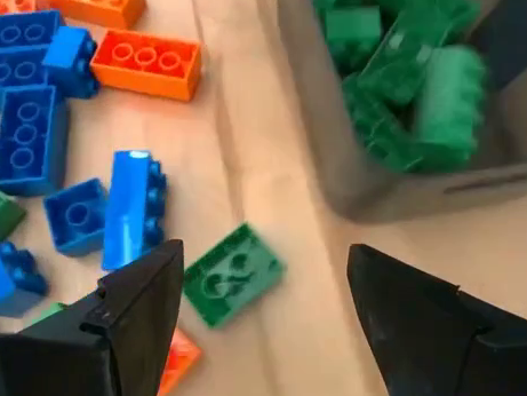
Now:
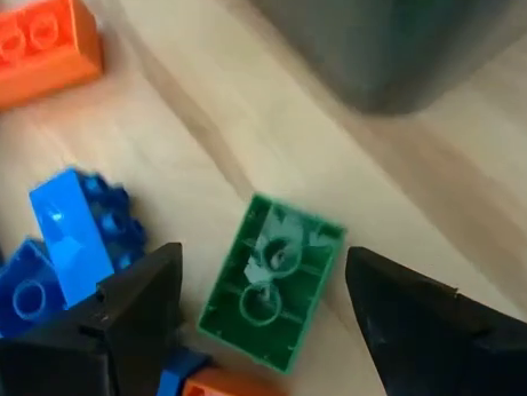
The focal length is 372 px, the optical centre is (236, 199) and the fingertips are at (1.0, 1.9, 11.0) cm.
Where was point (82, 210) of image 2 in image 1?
[142, 181]
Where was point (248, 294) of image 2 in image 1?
[211, 277]
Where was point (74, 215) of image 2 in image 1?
[136, 182]
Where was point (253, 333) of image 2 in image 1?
[203, 300]
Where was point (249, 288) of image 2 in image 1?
[214, 273]
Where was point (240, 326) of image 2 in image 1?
[198, 292]
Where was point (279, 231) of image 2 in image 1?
[248, 251]
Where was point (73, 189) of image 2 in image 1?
[143, 165]
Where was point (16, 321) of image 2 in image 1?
[62, 223]
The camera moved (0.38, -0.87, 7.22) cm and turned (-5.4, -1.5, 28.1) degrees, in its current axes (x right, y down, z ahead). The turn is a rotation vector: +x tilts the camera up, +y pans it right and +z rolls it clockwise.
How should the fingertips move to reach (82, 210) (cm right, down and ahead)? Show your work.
In image 1: (142, 181)
Lens distortion: small
Corrected for the turn = (142, 181) rotated by (5.4, 1.5, -28.1) degrees = (146, 191)
Disparity in x = 146 - 82 = 64 px
Pixels from centre = 146 - 236 = -90 px
Depth = (focal length * move right - pixels from centre * move ahead) / disparity = (372 * 0.38 - (-90) * 7.22) / 64 = (141.36 - (-649.8)) / 64 = 791.16 / 64 = 12.4 cm
Right of the camera = (x - centre x) * depth / focal length = (82 - 236) * 12.4 / 372 = -5.1 cm
Down from the camera = (y - centre y) * depth / focal length = (210 - 199) * 12.4 / 372 = 0.4 cm
Offset = (right, down, depth) - fingertips = (-5.1, 0.4, 12.4) - (1.0, 1.9, 11.0) = (-6.1, -1.5, 1.4) cm
Would the fingertips close on that exact spot? no
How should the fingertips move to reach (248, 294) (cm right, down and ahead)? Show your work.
In image 1: (211, 277)
Lens distortion: small
Corrected for the turn = (211, 277) rotated by (5.4, 1.5, -28.1) degrees = (251, 243)
Disparity in y = 243 - 294 = -51 px
Pixels from centre = 243 - 199 = 44 px
Depth = (focal length * move down - pixels from centre * move ahead) / disparity = (372 * (-0.87) - 44 * 7.22) / (-51) = (-323.64 - 317.68) / (-51) = -641.32 / (-51) = 12.6 cm
Right of the camera = (x - centre x) * depth / focal length = (248 - 236) * 12.6 / 372 = 0.4 cm
Down from the camera = (y - centre y) * depth / focal length = (294 - 199) * 12.6 / 372 = 3.2 cm
Offset = (right, down, depth) - fingertips = (0.4, 3.2, 12.6) - (1.0, 1.9, 11.0) = (-0.6, 1.3, 1.6) cm
Would the fingertips close on that exact spot? no
